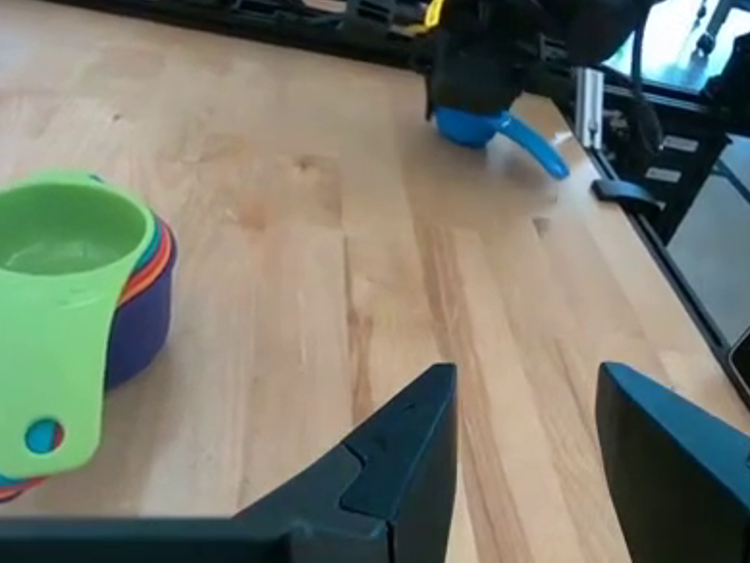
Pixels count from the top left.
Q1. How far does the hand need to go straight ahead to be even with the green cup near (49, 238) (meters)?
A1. 0.153 metres.

